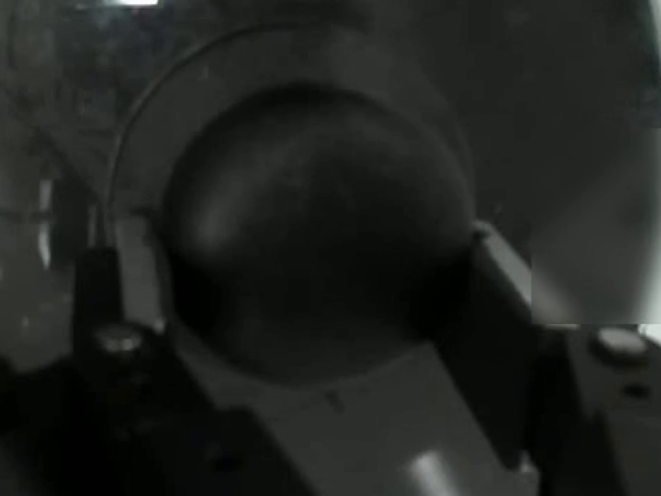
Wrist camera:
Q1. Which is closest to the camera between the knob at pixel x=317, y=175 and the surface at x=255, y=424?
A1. surface at x=255, y=424

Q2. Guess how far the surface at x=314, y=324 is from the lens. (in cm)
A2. 16.3

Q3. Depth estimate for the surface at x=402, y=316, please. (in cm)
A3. 16.6

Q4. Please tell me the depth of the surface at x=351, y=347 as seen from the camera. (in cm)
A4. 16.5

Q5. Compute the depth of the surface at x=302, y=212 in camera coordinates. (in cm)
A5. 15.9

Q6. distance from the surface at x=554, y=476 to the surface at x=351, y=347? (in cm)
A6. 3.6

